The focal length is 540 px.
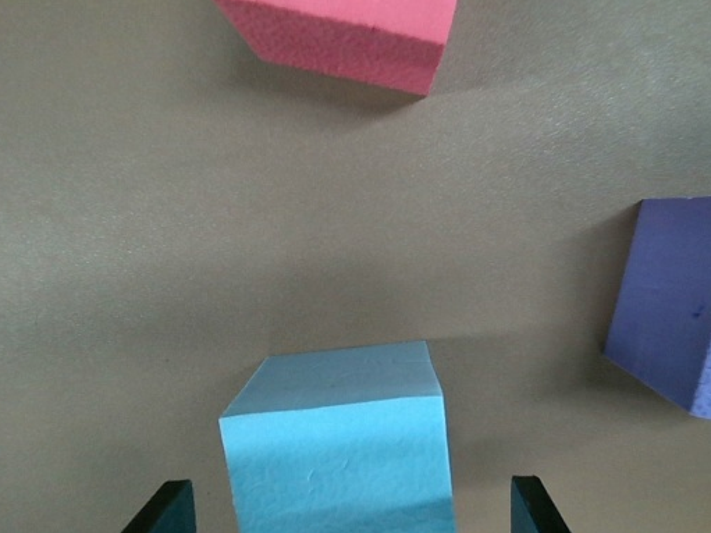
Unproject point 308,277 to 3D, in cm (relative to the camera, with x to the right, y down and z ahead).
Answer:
(-1.7, 0.4, 19.7)

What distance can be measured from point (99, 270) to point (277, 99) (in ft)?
0.290

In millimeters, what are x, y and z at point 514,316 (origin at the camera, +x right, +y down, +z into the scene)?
(58, 18, 194)

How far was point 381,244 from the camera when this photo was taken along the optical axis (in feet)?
0.637

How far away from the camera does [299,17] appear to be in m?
0.137

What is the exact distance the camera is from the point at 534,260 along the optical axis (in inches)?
7.56

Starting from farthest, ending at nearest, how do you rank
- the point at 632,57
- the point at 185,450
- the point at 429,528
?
the point at 185,450 > the point at 632,57 > the point at 429,528

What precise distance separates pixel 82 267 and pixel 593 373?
0.191m

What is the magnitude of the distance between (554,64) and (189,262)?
0.146 m

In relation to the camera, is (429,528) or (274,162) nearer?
(429,528)

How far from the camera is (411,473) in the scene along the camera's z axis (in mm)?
140

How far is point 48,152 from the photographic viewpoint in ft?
0.645

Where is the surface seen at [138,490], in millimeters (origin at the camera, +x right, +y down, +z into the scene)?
(-83, 86, 206)

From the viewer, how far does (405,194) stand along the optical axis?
0.192 metres

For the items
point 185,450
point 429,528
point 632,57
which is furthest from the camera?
point 185,450

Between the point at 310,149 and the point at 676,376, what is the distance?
0.137 metres

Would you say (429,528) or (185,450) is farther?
(185,450)

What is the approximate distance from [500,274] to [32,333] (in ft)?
0.563

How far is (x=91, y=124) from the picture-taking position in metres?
0.195

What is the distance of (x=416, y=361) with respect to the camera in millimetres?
173

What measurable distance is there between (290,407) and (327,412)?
11 millimetres

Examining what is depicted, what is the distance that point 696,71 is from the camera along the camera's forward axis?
18.2cm

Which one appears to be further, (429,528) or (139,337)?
(139,337)
